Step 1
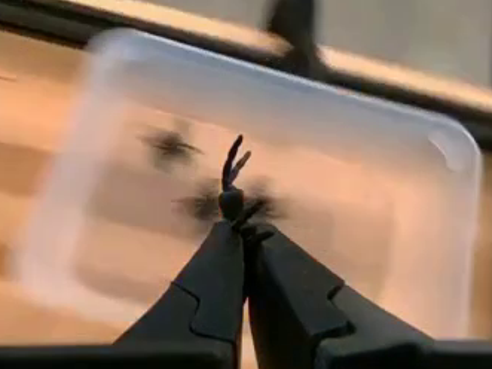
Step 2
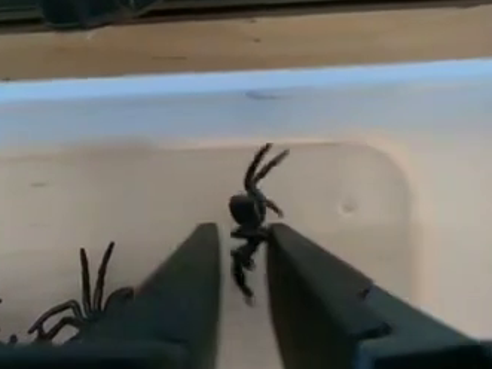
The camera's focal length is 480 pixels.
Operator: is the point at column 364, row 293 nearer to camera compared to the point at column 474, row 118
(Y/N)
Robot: Y.
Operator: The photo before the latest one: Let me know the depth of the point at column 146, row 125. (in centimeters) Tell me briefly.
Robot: About 27.8 cm from the camera.
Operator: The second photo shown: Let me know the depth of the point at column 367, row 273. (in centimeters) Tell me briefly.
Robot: Estimated at 12.2 cm.
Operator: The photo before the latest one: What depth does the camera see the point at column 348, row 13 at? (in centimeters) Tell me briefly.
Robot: That's 136.5 cm.
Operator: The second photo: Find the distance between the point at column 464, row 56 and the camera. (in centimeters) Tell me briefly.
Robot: I'd estimate 12.2 cm.
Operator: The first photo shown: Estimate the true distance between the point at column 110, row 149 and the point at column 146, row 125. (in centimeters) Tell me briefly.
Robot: It's about 2.5 cm.
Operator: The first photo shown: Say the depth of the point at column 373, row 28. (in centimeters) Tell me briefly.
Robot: The depth is 136.3 cm.
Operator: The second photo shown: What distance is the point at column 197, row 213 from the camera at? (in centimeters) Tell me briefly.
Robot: It's roughly 11.4 cm from the lens.
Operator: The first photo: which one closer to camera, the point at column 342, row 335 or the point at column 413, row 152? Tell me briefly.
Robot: Should be the point at column 342, row 335.
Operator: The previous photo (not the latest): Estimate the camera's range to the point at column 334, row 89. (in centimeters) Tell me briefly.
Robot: I'd say 24.2 cm.
